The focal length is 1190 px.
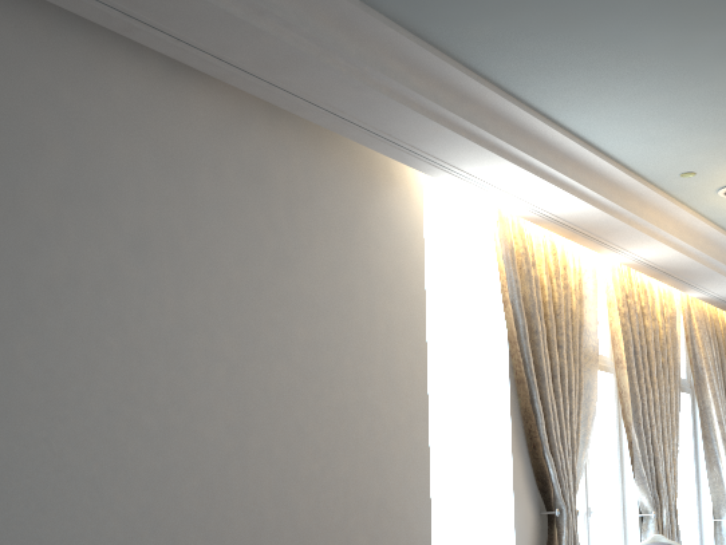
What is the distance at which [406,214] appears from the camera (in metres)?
9.51

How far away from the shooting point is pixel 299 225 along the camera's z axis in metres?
8.33

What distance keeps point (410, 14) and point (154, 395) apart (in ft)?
8.95

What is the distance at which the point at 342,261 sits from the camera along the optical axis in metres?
8.69

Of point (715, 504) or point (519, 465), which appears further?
point (715, 504)

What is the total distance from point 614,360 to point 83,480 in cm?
742

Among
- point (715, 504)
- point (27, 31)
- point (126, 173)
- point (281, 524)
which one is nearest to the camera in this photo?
point (27, 31)

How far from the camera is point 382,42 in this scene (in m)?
7.48

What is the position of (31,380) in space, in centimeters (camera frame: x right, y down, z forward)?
(-173, 57, 622)

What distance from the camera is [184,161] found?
745 cm

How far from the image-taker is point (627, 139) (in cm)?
948

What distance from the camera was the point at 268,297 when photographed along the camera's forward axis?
7930mm

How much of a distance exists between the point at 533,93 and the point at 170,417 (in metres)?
3.49

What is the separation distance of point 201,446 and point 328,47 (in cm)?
251

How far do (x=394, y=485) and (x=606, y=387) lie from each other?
16.0ft

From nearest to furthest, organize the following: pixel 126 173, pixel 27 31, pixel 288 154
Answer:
pixel 27 31
pixel 126 173
pixel 288 154

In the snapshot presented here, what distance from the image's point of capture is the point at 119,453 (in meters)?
6.64

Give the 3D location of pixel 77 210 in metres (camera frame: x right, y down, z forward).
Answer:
(-1.58, -0.34, 6.67)

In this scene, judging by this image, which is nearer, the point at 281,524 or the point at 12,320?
the point at 12,320

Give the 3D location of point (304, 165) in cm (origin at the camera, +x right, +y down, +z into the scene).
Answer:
(-41, -75, 848)

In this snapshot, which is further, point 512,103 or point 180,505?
point 512,103

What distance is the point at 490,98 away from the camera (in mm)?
8443

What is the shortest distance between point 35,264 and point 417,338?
148 inches
